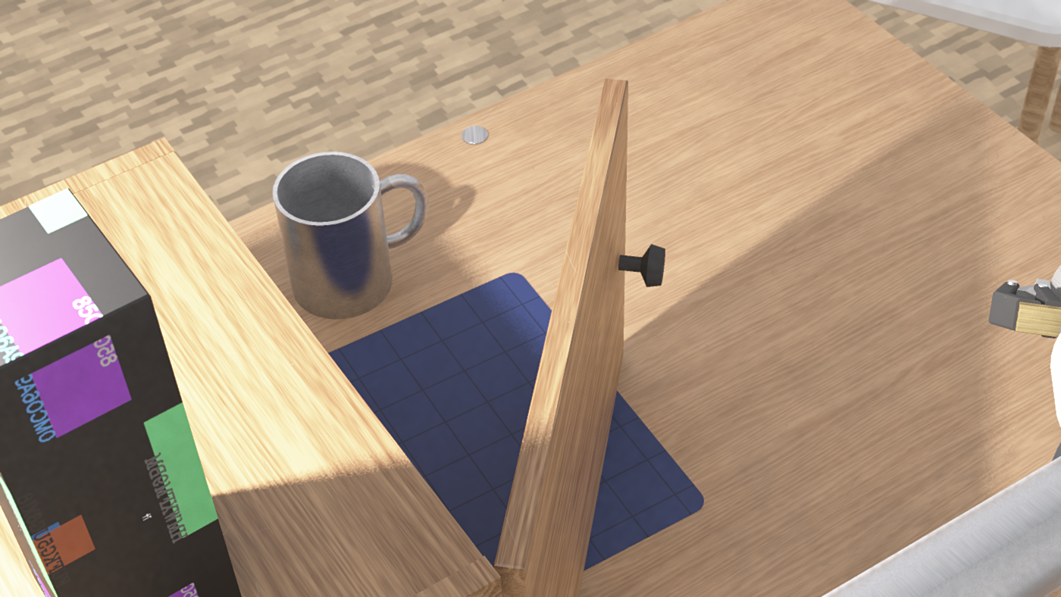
Which is at less depth: the coin at [474, 135] or pixel [257, 200]? Answer: coin at [474, 135]
Depth check: is pixel [37, 439] in front of pixel [596, 408] from the camera's point of view? Answer: Yes
From this vantage point, how far off is pixel [1010, 373] (inches)? Digits only. Answer: 43.9
Quick one: depth of the mug at [348, 247] (inches)? Digits only. Answer: 44.0
Which one is closer to the lens, pixel [317, 264] or pixel [25, 495], in this image? Answer: pixel [25, 495]
Please determine how far apart the coin at [474, 135] and the mug at [348, 247] are. Use inches. Digits only. Answer: 8.7
